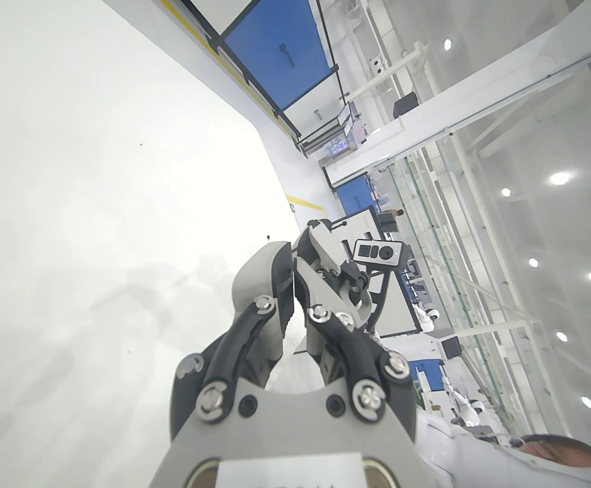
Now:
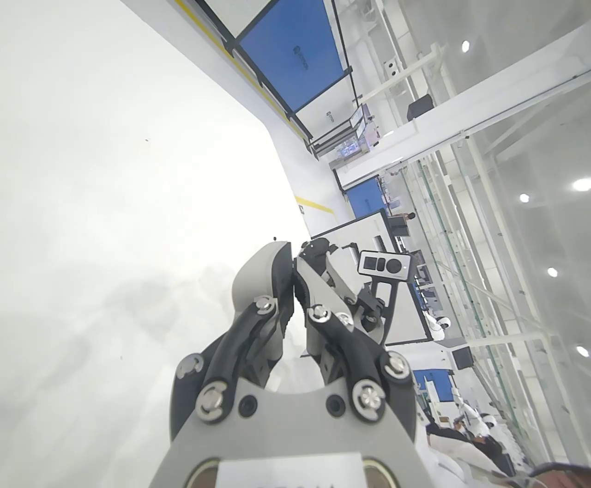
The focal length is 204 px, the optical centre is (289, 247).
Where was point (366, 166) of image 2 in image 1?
[355, 163]
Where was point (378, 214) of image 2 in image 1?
[367, 211]
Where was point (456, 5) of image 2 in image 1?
[438, 5]
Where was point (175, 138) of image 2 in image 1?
[165, 139]
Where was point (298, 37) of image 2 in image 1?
[284, 35]
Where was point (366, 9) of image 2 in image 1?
[351, 6]
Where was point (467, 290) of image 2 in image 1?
[454, 282]
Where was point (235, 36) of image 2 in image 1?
[220, 33]
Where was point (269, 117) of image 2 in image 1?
[258, 116]
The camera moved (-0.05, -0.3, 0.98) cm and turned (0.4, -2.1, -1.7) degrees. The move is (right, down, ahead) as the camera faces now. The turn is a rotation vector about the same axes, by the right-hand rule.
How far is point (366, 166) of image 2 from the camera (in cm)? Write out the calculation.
In image 1: (355, 163)
Lens distortion: small
Corrected for the turn = (355, 163) rotated by (-0.4, 2.1, 1.7) degrees = (366, 166)
Shift in x = 366 - 366 = 0 px, too small to triangulate
Depth by eye ≈ 292.8 cm
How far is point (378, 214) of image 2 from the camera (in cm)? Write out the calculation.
In image 1: (367, 211)
Lens distortion: small
Corrected for the turn = (367, 211) rotated by (-0.4, 2.1, 1.7) degrees = (377, 214)
Shift in x = 377 - 378 = -1 px, too small to triangulate
Depth by eye ≈ 92.5 cm
